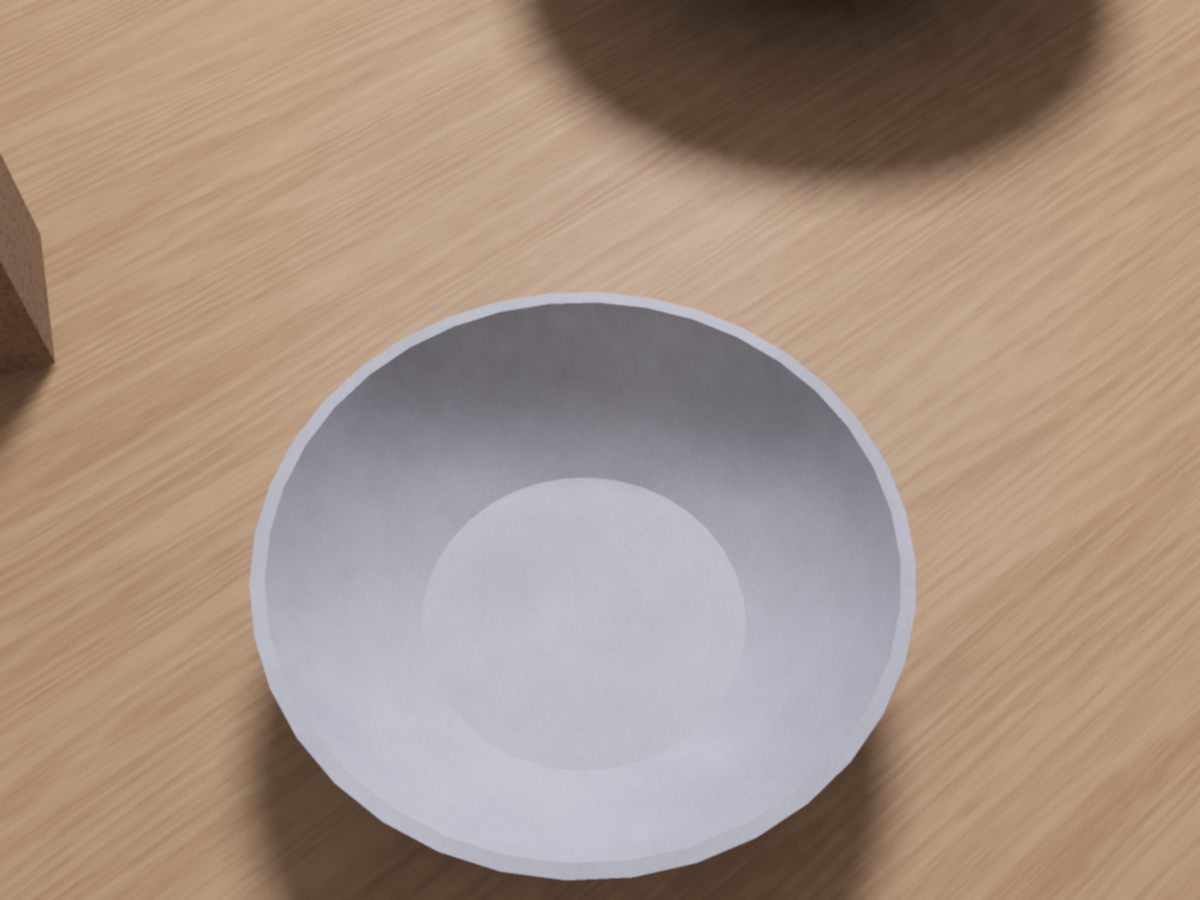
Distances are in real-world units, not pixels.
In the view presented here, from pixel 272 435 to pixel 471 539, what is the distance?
60 millimetres

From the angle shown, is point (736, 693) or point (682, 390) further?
point (682, 390)

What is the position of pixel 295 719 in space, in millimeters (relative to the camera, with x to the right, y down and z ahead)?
(-57, 51, 254)

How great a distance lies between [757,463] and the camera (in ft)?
1.017

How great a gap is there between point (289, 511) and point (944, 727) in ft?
0.484

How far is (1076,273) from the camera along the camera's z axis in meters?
0.363

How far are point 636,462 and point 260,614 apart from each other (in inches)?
3.84

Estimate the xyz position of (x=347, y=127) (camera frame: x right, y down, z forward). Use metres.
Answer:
(-0.073, -0.094, 0.391)

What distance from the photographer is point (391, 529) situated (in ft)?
0.998

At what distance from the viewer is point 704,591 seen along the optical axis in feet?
0.999

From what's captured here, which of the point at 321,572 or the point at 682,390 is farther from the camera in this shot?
the point at 682,390

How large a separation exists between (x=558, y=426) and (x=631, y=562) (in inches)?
1.48

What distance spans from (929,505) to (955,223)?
93mm

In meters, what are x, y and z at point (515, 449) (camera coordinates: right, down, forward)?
(-0.020, 0.000, 0.319)

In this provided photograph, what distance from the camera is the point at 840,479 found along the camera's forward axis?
0.295m

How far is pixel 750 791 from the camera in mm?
261

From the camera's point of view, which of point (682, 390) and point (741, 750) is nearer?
point (741, 750)

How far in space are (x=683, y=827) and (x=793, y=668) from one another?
46 millimetres

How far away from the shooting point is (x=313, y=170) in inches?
15.02

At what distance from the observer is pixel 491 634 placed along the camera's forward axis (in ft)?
0.978

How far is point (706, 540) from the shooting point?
0.312 meters
